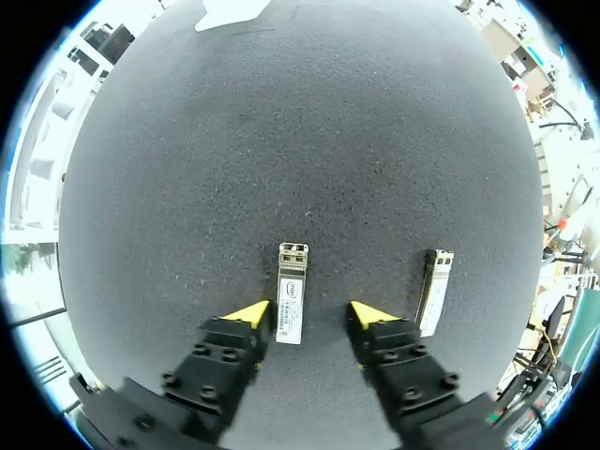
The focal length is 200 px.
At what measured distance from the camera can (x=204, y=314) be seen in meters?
0.097

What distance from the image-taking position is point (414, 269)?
9.8 centimetres

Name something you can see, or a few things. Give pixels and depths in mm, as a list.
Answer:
- optical module (292, 295): 95 mm

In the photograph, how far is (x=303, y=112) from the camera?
0.102m

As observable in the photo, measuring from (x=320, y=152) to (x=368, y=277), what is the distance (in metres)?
0.072

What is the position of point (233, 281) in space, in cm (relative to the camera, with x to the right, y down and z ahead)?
(-4.1, 2.8, 9.8)

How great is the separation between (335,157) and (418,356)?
104mm

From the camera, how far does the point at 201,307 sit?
0.319 ft

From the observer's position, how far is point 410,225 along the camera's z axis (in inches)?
3.90

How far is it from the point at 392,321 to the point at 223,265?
9.0 centimetres

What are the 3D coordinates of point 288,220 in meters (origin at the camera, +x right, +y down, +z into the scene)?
(-0.011, -0.004, 0.100)

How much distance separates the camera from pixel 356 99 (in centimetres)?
10.3

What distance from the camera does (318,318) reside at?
0.323ft

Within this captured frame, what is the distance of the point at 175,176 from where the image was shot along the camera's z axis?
101 mm

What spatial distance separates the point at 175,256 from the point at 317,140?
0.108 metres
